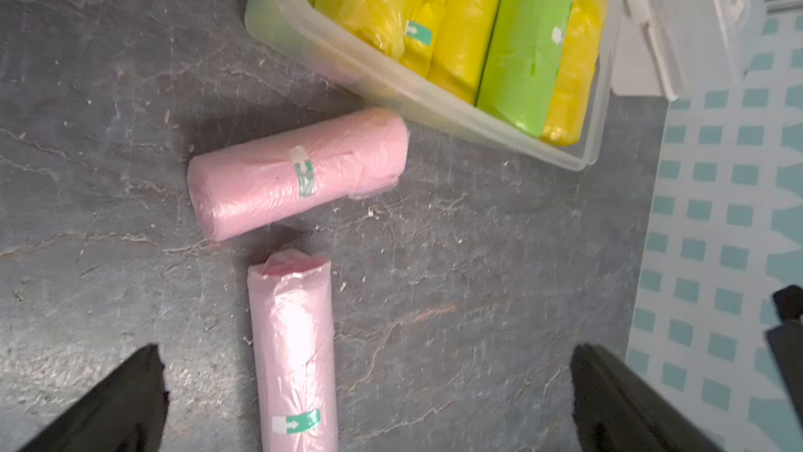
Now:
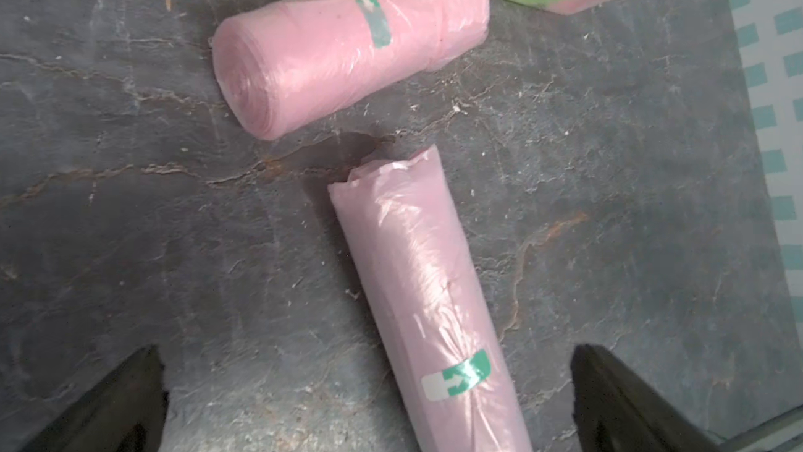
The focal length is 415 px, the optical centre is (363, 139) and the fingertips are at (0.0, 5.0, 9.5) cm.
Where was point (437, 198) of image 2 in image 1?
[318, 302]
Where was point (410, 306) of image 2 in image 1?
[277, 371]
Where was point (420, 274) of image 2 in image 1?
[289, 353]
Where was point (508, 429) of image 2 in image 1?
out of view
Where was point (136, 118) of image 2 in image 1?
[124, 200]
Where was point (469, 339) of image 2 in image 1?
[310, 401]
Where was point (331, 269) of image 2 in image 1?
[236, 322]
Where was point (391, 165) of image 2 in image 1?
[292, 273]
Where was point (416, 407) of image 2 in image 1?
[265, 431]
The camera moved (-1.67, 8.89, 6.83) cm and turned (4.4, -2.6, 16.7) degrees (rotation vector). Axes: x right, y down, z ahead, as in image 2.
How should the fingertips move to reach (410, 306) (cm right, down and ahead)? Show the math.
In image 1: (277, 371)
Lens distortion: small, but non-square pixels can throw off triangulation
Estimated depth ≈ 16.1 cm
Right of the camera ≈ 1.8 cm
Down from the camera ≈ 6.1 cm
From the fingertips = (right, down, depth) − fingertips = (1.8, 6.1, 16.1) − (0.0, 5.0, 9.5) = (1.8, 1.1, 6.6) cm
Between the fingers? no
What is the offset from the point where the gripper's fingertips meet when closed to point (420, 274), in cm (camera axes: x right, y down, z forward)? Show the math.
In image 1: (289, 353)
Lens distortion: small, but non-square pixels can throw off triangulation
Estimated depth ≈ 16.3 cm
Right of the camera ≈ 2.3 cm
Down from the camera ≈ 5.0 cm
From the fingertips = (right, down, depth) − fingertips = (2.3, 5.0, 16.3) − (0.0, 5.0, 9.5) = (2.3, 0.0, 6.8) cm
Between the fingers? no
